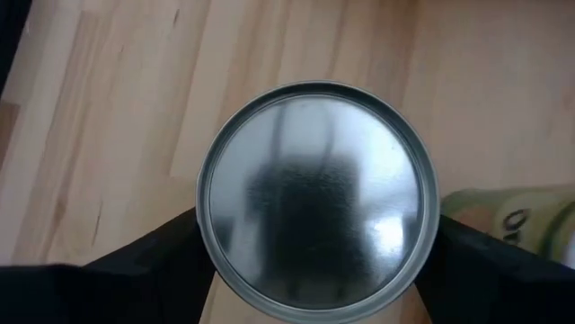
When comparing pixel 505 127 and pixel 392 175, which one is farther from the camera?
pixel 505 127

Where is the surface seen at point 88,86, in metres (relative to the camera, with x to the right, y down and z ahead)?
(-0.138, -0.054, 0.197)

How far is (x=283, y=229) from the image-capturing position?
0.267 ft

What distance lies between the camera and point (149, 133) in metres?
0.191

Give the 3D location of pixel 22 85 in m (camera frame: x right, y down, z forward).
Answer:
(-0.184, -0.055, 0.199)

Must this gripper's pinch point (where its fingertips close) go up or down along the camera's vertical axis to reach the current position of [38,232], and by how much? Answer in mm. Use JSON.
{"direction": "down", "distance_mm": 24}

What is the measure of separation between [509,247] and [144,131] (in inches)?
7.78

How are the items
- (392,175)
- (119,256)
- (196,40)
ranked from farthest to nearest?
(196,40), (392,175), (119,256)

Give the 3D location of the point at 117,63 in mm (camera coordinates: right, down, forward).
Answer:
(-119, -70, 198)

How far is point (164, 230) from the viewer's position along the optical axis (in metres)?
0.077

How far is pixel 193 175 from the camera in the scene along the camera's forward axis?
187 millimetres

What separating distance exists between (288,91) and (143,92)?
5.80 inches

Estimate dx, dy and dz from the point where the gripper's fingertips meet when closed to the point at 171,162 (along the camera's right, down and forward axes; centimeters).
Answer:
(-8.7, -2.1, 7.9)

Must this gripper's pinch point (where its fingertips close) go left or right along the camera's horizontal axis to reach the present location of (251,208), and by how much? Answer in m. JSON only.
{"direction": "left", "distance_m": 0.021}

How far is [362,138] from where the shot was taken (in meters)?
0.084

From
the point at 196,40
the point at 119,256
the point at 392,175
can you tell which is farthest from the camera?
the point at 196,40

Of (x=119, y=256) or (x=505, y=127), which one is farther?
(x=505, y=127)

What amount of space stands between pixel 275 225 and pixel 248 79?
13.6 centimetres

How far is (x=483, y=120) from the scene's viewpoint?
18.4 cm

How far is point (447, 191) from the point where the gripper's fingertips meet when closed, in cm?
11.2

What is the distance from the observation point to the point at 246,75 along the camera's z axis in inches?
7.63

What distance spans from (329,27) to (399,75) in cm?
5.7

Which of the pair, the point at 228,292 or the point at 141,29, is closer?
the point at 228,292

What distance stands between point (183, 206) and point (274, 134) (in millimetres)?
122

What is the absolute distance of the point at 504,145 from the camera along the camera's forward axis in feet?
0.595

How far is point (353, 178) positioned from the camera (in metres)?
0.083
